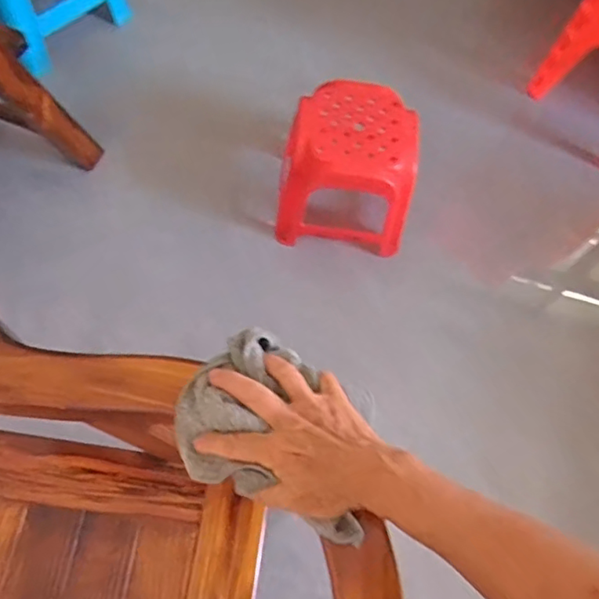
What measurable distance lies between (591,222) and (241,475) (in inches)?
52.92

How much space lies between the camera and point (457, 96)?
165.1cm

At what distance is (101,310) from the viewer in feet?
4.503

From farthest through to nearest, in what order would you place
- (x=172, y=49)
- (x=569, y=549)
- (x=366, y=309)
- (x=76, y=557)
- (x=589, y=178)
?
(x=172, y=49)
(x=589, y=178)
(x=366, y=309)
(x=76, y=557)
(x=569, y=549)

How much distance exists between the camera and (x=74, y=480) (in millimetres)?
733

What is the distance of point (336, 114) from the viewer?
1182 mm

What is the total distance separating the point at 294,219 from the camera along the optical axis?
1.276 m

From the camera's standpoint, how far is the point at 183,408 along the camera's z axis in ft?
1.550

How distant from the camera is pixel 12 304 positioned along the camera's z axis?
1288 millimetres

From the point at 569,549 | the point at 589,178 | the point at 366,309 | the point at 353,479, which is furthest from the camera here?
the point at 589,178

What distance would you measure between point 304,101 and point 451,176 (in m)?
0.662

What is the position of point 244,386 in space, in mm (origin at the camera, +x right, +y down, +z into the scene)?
(-43, 67, 449)

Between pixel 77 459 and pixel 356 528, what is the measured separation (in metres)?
0.466

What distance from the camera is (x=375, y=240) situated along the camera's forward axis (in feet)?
4.265

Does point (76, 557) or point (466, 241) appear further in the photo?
point (466, 241)

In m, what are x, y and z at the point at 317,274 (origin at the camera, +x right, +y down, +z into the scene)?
(0.041, -0.055, 1.292)

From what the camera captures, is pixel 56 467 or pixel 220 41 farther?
pixel 220 41

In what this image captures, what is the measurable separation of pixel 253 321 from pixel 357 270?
26.5cm

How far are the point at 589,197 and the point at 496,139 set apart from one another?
301mm

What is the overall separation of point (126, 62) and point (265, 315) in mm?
846

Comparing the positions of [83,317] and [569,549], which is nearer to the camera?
[569,549]

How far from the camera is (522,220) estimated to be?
1.615m

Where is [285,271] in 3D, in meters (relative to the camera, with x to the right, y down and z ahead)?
(-0.031, -0.063, 1.314)
